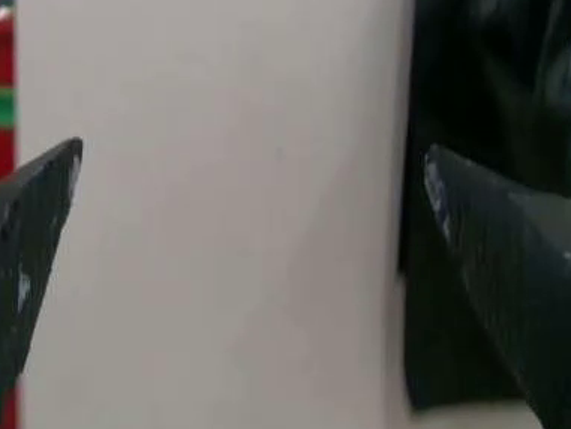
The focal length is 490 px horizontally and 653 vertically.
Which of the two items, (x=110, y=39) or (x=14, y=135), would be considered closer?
(x=110, y=39)

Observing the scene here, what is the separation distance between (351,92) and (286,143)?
75mm

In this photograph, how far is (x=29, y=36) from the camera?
456 mm

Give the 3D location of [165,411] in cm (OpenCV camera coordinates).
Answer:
(-13.4, 16.4, 54.0)

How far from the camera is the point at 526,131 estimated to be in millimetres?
479

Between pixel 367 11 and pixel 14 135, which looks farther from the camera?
pixel 14 135

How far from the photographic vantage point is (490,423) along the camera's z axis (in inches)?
22.94

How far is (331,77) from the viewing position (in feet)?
1.63

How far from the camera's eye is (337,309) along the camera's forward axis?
0.54m

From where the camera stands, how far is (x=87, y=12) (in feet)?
1.50

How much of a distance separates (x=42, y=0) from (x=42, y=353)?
284mm

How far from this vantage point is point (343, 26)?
0.49m

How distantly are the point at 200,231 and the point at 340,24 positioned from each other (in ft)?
0.70

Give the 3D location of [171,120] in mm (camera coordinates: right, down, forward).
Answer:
(-117, -72, 487)

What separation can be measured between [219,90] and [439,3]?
0.21 meters

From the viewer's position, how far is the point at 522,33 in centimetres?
46.5

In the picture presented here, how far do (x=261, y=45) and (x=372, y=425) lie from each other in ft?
1.09

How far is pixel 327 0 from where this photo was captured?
0.48 m

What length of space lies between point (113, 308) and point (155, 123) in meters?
0.16

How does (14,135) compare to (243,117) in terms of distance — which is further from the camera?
(14,135)

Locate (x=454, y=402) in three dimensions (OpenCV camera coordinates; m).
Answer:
(0.166, 0.140, 0.532)
